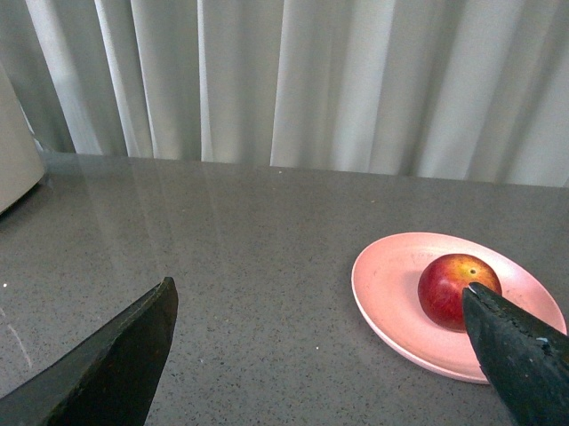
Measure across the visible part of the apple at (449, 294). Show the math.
Physical size ≈ 8.2 cm
Opposite edges: (428, 317), (483, 261)
Size in pixels = √((483 − 428)² + (317 − 261)²) = 78 px
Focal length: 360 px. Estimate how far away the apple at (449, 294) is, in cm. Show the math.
Distance = focal length × physical size / size in pixels = 360 × 8.2 / 78 = 37.8 cm
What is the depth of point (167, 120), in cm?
72.8
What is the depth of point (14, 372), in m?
0.34
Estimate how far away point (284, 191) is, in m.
0.67
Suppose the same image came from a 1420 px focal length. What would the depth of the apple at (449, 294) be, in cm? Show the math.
Distance = focal length × physical size / size in pixels = 1420 × 8.2 / 78 = 149.3 cm
